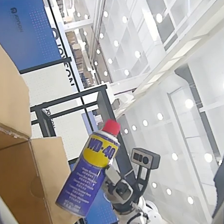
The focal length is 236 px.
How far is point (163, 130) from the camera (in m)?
7.070
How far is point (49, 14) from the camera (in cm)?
328.6
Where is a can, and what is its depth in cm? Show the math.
Position in the image: (87, 174)
Opposite edges: (69, 212), (114, 120)
Apparent span = sqrt((114 - 69)^2 + (212 - 120)^2) = 102 px
Real span ≈ 19.7 cm
Depth = focal length * real span / apparent span = 236 * 19.7 / 102 = 45.6 cm
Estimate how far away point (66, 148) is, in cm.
322.3
